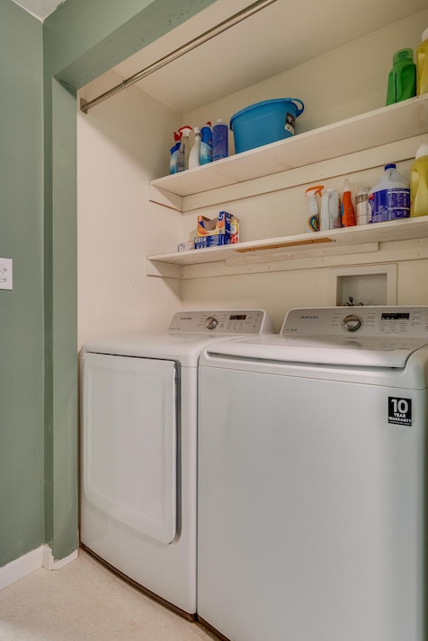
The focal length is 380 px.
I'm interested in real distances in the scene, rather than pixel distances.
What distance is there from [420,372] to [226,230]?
52.9 inches

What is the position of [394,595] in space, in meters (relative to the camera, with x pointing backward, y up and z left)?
(-0.90, -0.66, -0.43)

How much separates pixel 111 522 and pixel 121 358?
2.35ft

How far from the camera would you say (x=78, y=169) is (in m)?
1.81

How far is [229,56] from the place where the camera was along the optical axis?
187cm

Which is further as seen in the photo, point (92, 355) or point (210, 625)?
point (92, 355)

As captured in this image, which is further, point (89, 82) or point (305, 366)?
point (89, 82)

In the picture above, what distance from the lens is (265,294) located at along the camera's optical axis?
206cm

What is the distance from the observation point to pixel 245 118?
1.80 meters

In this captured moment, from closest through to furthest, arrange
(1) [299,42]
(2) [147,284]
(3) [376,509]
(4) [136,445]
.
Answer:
(3) [376,509] < (4) [136,445] < (1) [299,42] < (2) [147,284]

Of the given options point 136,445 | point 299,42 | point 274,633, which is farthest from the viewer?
point 299,42

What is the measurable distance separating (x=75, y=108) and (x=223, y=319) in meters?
1.20

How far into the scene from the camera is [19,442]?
160cm

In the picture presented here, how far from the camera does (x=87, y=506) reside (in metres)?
1.73

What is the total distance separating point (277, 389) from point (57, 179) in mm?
1306

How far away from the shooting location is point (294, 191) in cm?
195

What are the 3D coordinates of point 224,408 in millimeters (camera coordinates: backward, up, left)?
(-1246, -291, -33)

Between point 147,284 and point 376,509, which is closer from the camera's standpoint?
point 376,509

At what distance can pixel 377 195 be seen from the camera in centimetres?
148

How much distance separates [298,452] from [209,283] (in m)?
1.40

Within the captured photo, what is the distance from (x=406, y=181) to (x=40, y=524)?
7.12ft

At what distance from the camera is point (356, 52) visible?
1761mm

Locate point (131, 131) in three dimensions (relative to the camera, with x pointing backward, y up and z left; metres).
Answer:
(-2.10, 1.04, 0.45)
